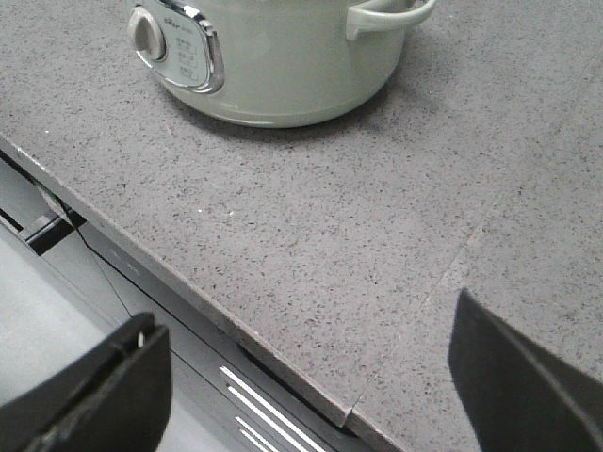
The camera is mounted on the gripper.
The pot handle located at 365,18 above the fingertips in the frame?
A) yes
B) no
A)
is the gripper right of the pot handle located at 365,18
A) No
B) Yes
A)
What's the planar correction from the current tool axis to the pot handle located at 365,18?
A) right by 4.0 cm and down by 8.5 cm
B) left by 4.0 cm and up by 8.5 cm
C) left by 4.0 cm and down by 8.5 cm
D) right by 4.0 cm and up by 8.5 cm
D)
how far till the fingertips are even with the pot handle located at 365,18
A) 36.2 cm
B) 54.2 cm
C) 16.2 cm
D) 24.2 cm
D)
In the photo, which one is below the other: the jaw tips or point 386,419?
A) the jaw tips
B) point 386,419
B)
